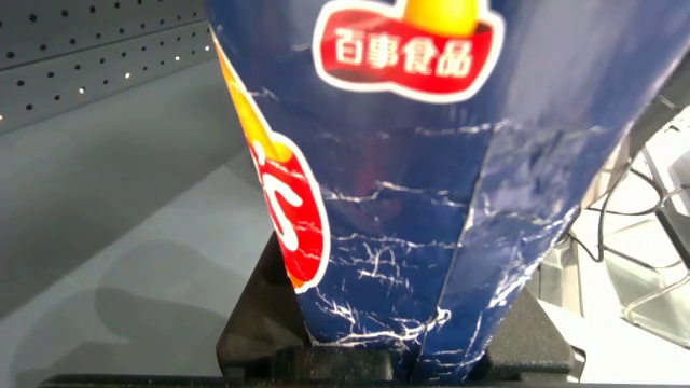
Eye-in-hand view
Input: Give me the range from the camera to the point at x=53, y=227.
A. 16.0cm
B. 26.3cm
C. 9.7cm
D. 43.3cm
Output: B
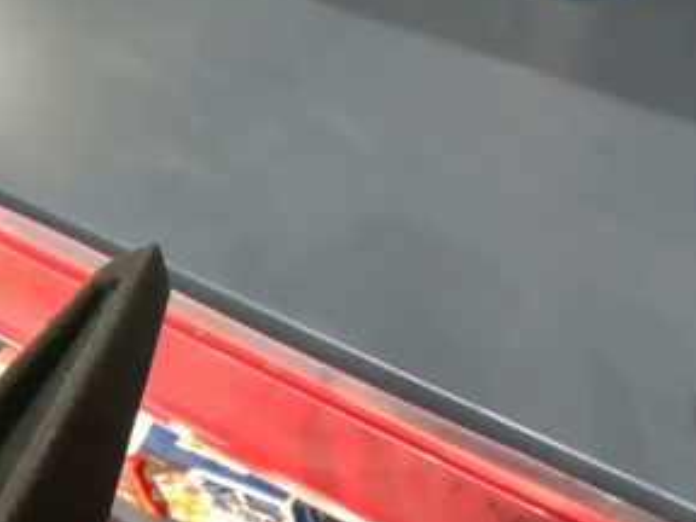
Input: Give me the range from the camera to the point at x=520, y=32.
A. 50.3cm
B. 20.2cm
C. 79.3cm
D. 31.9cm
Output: D
